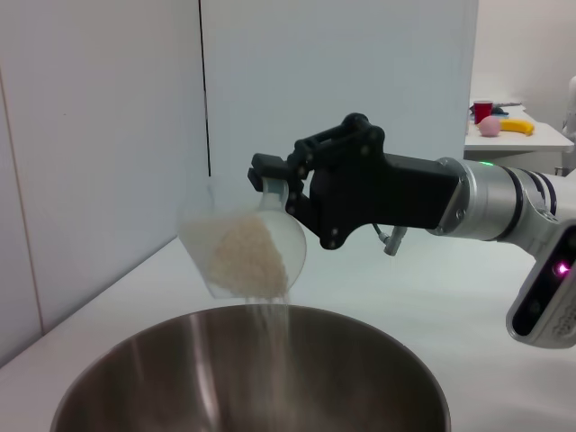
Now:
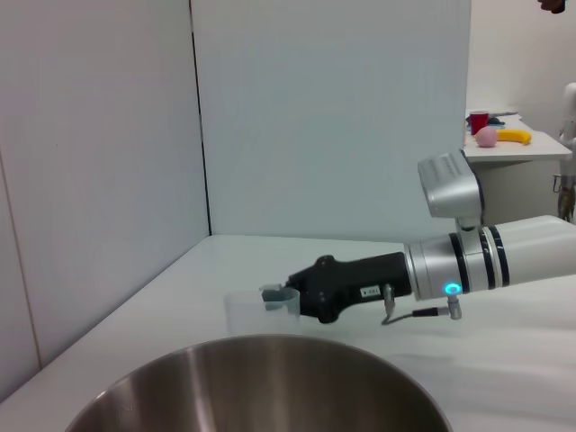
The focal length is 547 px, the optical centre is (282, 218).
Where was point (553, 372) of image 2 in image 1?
[546, 352]
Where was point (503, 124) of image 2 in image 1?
[507, 114]
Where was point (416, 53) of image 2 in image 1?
[423, 36]
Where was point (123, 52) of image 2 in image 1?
[131, 25]
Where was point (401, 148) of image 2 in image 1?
[405, 132]
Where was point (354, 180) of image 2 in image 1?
hidden
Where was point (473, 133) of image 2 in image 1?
[477, 122]
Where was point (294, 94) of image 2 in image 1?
[300, 73]
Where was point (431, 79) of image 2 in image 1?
[437, 63]
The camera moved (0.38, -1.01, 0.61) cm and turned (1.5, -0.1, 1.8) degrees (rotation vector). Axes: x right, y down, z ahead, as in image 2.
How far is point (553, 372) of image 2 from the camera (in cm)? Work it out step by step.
Match in image 1: (546, 352)
Lens distortion: small
With the camera's turn undone = (546, 352) rotated by (-1.5, 0.1, -1.8) degrees = (553, 359)
Disparity in y = 359 - 372 = -13 px
Pixels from centre = 359 - 218 = 141 px
Depth = (focal length * move down - pixels from centre * move ahead) / disparity = (547 * (-1.01) - 141 * 0.61) / (-13) = (-552.47 - 86.01) / (-13) = -638.48 / (-13) = 49.1 cm
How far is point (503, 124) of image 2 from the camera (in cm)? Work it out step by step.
Match in image 1: (507, 114)
Lens distortion: small
With the camera's turn undone = (507, 114) rotated by (-1.5, 0.1, -1.8) degrees = (504, 122)
Disparity in y = 122 - 124 = -2 px, too small to triangulate
Estimated depth ≈ 206.0 cm
